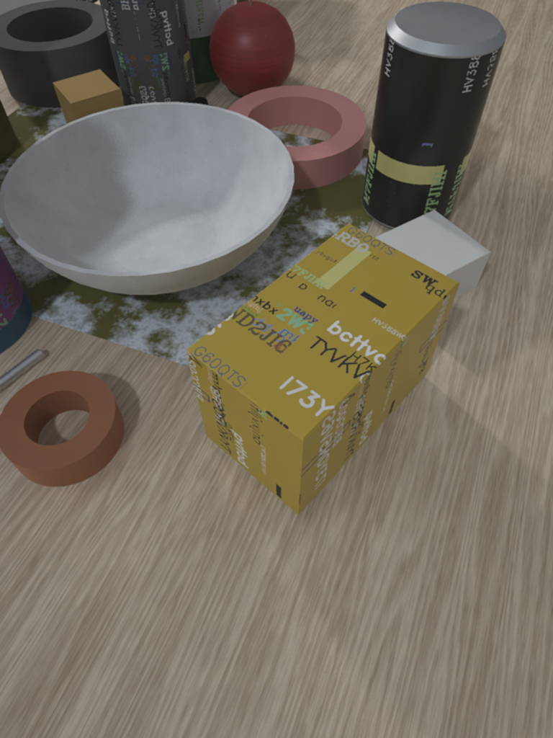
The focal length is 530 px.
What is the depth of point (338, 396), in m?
0.204
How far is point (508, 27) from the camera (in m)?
0.577
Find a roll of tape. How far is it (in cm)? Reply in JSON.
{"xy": [55, 58], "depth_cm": 44.9}
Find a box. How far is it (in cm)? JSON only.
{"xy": [319, 361], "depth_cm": 21.4}
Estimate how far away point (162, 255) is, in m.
0.355
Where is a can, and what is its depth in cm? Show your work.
Location: (428, 107)
Endpoints: (374, 108), (479, 123)
Apparent size = sqrt((479 - 374)^2 + (123 - 108)^2) = 106 px
Actual size: about 6.3 cm
Distance from the camera = focal length * actual size / apparent size = 530 * 6.3 / 106 = 31.5 cm
